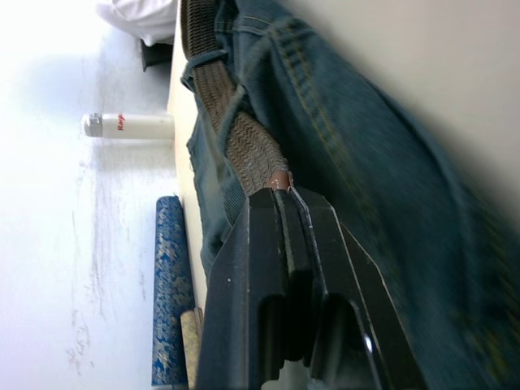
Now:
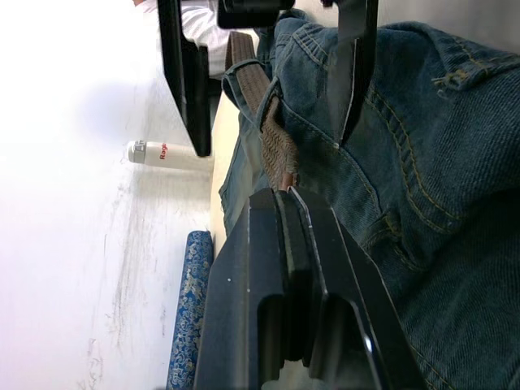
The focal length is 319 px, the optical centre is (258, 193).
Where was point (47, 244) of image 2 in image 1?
[13, 227]
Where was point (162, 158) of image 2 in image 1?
[120, 128]
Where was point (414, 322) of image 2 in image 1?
hidden
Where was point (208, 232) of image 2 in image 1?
[176, 197]
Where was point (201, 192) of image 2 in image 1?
[166, 160]
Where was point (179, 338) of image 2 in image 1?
[159, 297]
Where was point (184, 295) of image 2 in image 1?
[159, 258]
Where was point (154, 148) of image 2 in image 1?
[111, 119]
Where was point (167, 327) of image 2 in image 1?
[147, 290]
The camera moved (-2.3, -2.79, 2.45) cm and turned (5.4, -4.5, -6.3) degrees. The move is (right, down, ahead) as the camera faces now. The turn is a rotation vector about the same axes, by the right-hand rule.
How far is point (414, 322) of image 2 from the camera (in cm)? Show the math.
Match in image 1: hidden, so can't triangulate
Depth by eye ≈ 13.8 cm
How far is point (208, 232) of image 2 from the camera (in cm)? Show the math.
Match in image 1: (176, 197)
Lens distortion: small
Corrected for the turn = (176, 197) rotated by (-5.4, 4.5, 6.3) degrees = (200, 219)
Parallax in y = 219 - 232 = -13 px
Pixels from centre = 219 - 193 = 26 px
Depth = (focal length × move down - pixels from centre × move ahead) / parallax = (319 × (-2.79) - 26 × 2.45) / (-13) = (-890.01 - 63.7) / (-13) = -953.71 / (-13) = 73.4 cm
